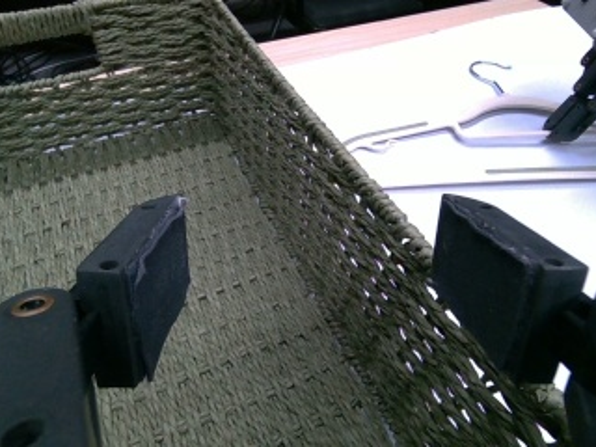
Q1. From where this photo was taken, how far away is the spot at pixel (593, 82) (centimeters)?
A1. 35.4 cm from the camera.

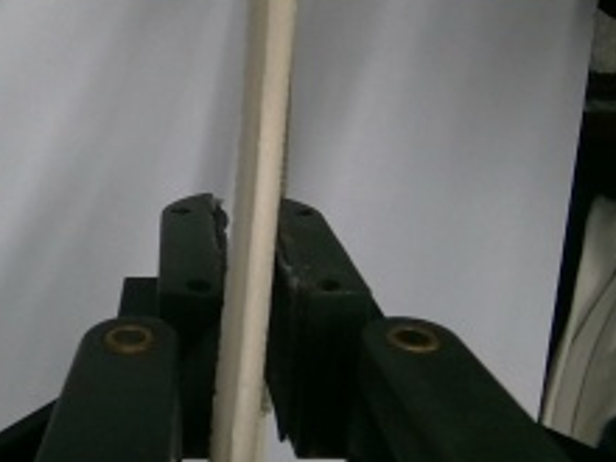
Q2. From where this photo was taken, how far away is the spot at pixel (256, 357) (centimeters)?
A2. 7.3 cm from the camera.

